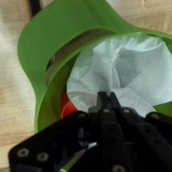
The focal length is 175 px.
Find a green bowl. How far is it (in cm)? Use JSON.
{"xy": [71, 20], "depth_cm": 13.3}
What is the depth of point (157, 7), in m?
0.228
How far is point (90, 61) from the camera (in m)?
0.172
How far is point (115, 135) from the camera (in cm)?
9.3
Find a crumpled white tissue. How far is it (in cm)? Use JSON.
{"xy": [152, 82], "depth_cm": 18.7}
